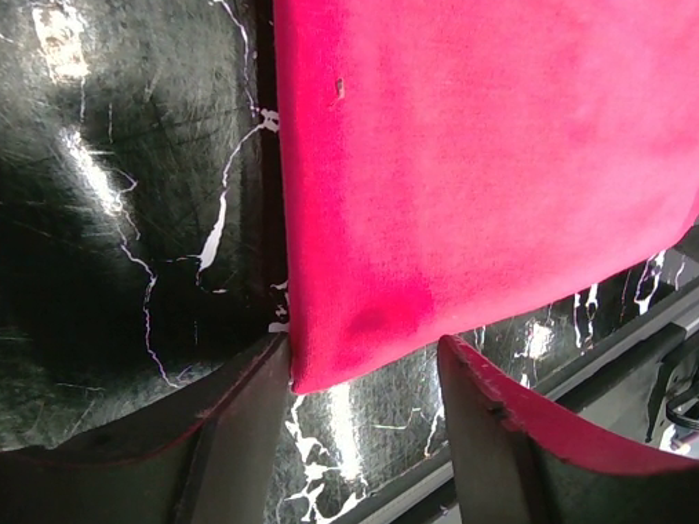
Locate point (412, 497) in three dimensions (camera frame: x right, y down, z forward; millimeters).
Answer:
(27, 101, 225)

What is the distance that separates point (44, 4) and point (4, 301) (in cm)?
5.6

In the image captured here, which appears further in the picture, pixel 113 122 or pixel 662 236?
pixel 662 236

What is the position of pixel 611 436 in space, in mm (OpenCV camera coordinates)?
(40, 27, 80)

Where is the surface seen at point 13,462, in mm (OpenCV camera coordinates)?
(-26, 16, 42)

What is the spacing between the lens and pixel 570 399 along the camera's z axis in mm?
296

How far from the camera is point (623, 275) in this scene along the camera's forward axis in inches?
10.55

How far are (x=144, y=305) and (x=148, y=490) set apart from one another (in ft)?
0.229

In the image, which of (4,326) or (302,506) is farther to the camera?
(302,506)

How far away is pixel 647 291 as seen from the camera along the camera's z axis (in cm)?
29.3

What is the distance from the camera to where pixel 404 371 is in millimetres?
190

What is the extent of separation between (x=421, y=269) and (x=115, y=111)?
86 mm

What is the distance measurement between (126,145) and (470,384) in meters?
0.084

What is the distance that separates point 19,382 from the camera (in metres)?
0.114

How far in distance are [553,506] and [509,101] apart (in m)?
0.117

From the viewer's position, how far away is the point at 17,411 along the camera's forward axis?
0.380 feet

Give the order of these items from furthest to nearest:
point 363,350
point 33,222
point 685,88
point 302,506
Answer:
point 685,88 → point 302,506 → point 363,350 → point 33,222

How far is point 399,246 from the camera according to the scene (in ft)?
0.473

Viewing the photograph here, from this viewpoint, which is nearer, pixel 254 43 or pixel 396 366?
pixel 254 43

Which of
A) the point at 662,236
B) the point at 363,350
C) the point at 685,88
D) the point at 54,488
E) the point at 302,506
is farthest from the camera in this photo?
the point at 662,236

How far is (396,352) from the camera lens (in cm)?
15.9

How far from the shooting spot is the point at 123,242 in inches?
4.61

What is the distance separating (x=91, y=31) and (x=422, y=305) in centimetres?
10.4
